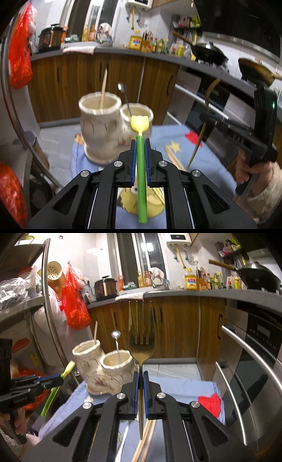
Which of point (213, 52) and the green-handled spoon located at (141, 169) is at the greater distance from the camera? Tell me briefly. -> The farther one is point (213, 52).
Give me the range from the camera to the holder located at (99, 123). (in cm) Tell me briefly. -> Somewhere near 18.1 cm.
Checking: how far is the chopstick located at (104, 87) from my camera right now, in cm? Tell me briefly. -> About 22.7 cm from the camera.
